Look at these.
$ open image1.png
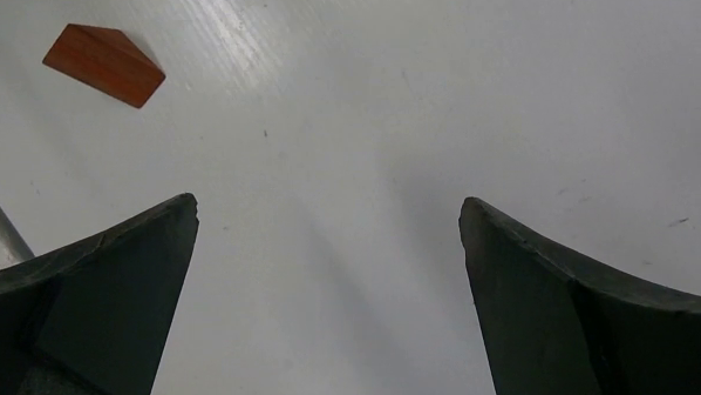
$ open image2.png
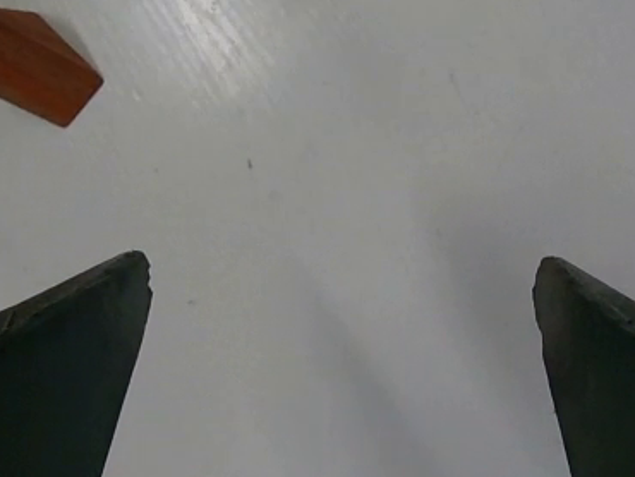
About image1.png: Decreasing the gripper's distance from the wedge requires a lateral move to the left.
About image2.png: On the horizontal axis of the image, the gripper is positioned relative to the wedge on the right.
